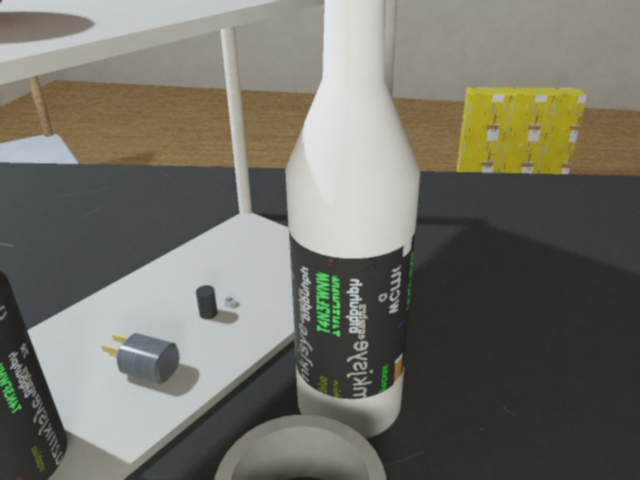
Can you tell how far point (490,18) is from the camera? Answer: 3125 mm
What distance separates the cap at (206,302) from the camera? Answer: 480 mm
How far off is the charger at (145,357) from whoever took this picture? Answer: 416 mm
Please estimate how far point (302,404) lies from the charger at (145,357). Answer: 119 mm
